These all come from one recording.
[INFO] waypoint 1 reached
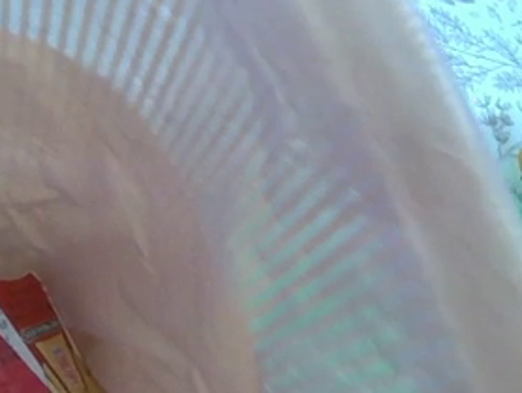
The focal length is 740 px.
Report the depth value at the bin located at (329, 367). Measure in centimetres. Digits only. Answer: 15.1
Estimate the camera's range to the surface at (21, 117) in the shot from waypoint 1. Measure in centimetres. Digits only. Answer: 24.4
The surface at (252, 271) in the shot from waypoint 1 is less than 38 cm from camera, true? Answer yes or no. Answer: Yes.
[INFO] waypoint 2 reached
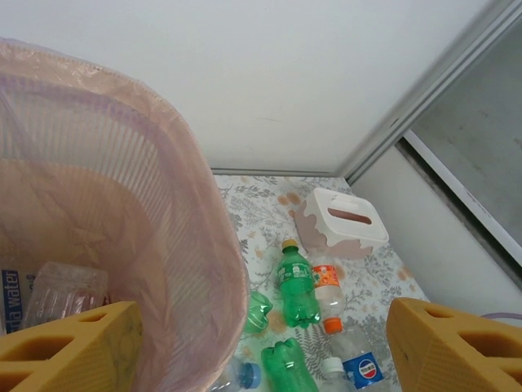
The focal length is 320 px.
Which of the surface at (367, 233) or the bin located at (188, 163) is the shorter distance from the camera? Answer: bin located at (188, 163)
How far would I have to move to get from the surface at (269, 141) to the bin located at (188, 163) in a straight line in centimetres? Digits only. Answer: 55.3
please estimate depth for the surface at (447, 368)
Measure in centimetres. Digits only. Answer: 6.5
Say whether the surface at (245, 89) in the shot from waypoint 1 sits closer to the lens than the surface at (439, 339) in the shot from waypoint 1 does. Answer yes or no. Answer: No.
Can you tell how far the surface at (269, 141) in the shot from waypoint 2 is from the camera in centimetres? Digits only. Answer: 78.4
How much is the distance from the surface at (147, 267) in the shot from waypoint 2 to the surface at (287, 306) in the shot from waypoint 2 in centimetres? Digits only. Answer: 30.3
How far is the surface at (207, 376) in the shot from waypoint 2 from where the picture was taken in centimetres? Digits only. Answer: 15.4
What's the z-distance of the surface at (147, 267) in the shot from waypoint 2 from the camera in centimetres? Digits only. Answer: 30.4
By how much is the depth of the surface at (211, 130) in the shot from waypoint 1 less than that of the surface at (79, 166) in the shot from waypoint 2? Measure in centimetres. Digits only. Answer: 12.6
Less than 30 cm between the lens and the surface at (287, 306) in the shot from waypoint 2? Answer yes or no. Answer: No.
